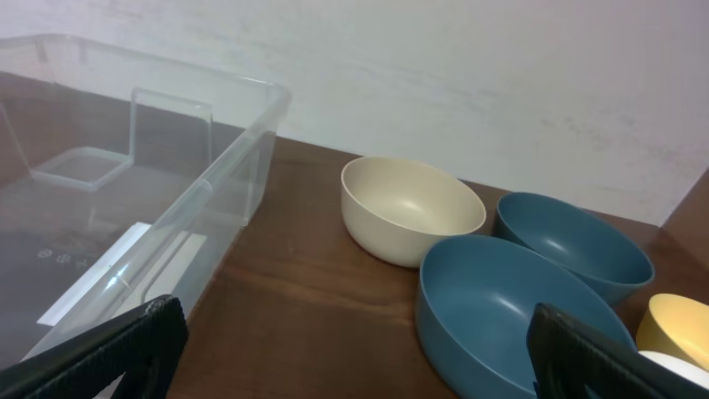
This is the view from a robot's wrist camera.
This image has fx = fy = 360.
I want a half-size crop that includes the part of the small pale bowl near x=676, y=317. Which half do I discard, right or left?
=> left
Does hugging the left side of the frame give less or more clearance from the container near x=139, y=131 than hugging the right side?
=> less
